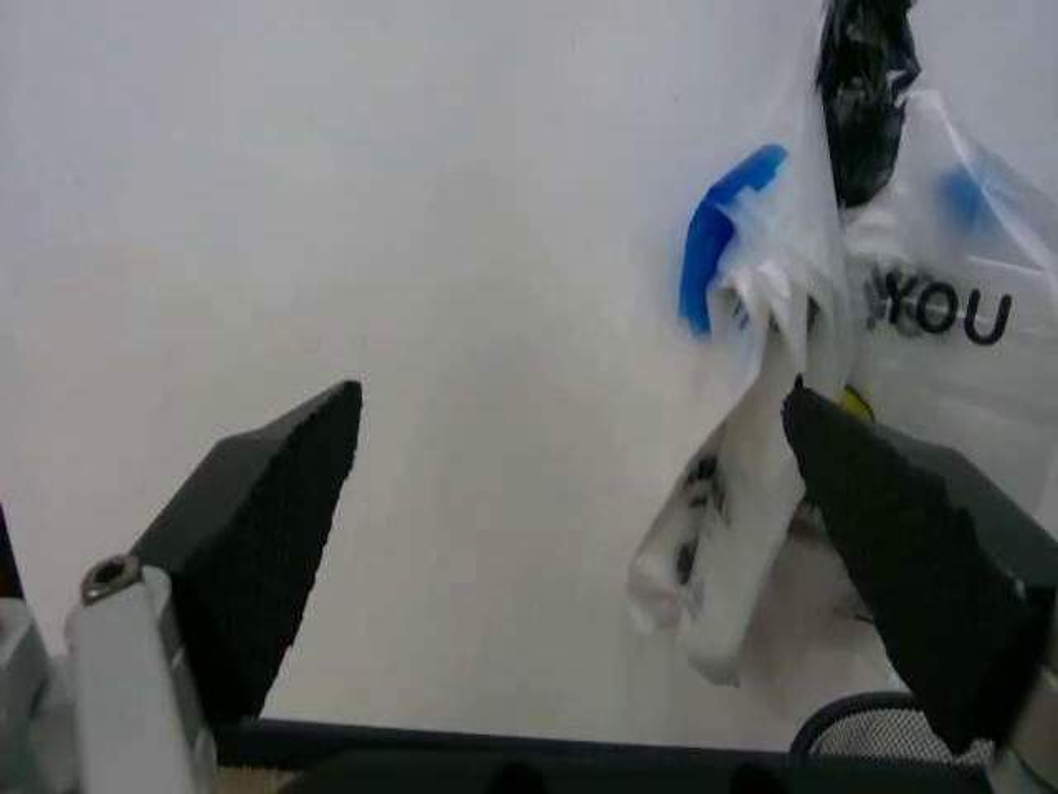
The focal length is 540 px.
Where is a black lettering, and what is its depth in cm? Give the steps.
Location: (928, 313)
Opposite edges: (916, 307), (957, 307)
Apparent size = 957 - 916 = 41 px
Physical size ≈ 3.2 cm
Distance = focal length × physical size / apparent size = 540 × 3.2 / 41 = 42.1 cm
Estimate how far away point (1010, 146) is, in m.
0.44
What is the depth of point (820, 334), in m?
0.37
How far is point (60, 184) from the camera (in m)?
0.47
